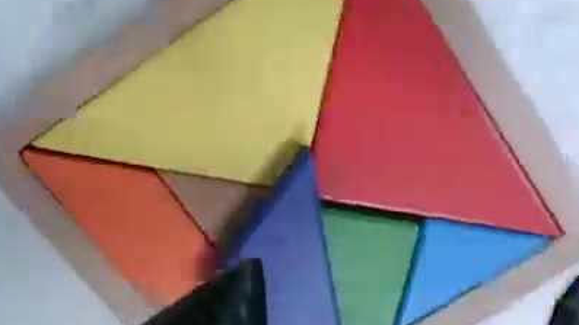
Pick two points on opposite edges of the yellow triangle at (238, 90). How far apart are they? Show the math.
Actual size ≈ 3.9 cm
Opposite edges: (193, 26), (288, 160)
Size in pixels = √((288 − 193)² + (160 − 26)²) = 164 px
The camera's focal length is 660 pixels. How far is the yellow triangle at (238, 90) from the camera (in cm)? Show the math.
Distance = focal length × actual size ÷ size in pixels = 660 × 3.9 ÷ 164 = 15.7 cm
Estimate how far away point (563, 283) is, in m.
0.18
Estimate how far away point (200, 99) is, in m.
0.16
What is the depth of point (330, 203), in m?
0.17
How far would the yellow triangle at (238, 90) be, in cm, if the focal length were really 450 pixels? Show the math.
Distance = focal length × actual size ÷ size in pixels = 450 × 3.9 ÷ 164 = 10.7 cm
